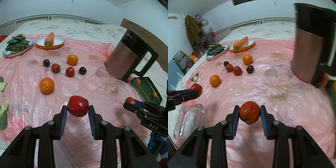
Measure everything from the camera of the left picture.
### what is distance of the steel kettle at (127, 55) to the camera
Report lengths in inches. Return JSON.
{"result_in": 11.2}

### Camera-to-red strawberry at (77, 108) range (inches)? Return JSON.
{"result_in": 4.3}

### Estimate the camera's range to the carrot dish at (49, 42). Report lengths in inches. Return JSON.
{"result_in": 12.6}

### For this image, determine the depth of the spot at pixel (82, 64). Report lengths in inches. Return JSON.
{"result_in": 12.9}

### So how far away from us is the spot at pixel (90, 150) in this picture (inches)? Return JSON.
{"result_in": 5.4}

### Can you measure the carrot dish at (49, 42) to the steel kettle at (127, 55) (inches)? Return JSON.
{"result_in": 14.0}

### At what distance from the camera does the spot at pixel (107, 131) appear (inches)? Return JSON.
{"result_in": 2.5}

### How far is the spot at pixel (35, 35) from the red strawberry at (77, 108) (inches)? Return JSON.
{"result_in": 22.4}

